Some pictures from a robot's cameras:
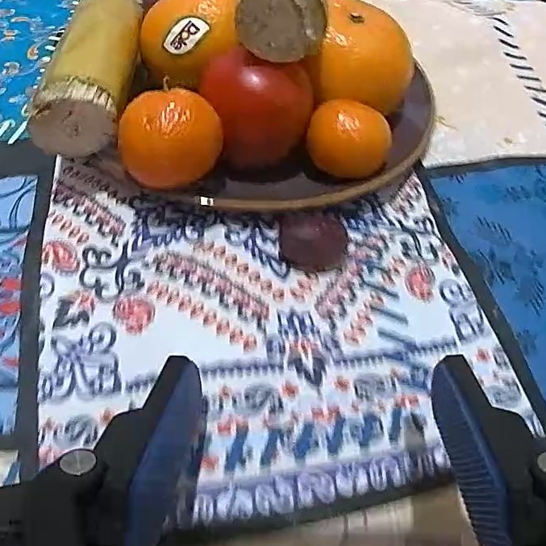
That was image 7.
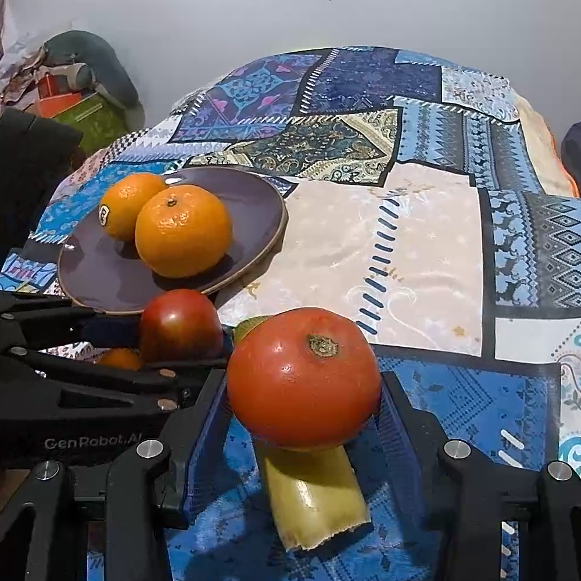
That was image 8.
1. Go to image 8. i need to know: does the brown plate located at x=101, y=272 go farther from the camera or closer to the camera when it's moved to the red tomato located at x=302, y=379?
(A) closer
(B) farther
A
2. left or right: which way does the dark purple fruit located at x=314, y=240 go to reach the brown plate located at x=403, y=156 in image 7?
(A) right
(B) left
A
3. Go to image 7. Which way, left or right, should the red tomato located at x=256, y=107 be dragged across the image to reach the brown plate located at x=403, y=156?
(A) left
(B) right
B
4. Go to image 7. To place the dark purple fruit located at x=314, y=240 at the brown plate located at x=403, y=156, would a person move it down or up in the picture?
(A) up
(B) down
A
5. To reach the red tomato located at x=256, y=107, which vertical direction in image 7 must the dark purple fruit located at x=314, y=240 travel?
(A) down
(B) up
B
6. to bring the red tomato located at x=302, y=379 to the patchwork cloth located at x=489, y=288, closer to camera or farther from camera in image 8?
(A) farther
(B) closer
A
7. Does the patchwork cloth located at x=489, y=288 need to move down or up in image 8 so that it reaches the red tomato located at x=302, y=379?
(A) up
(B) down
B
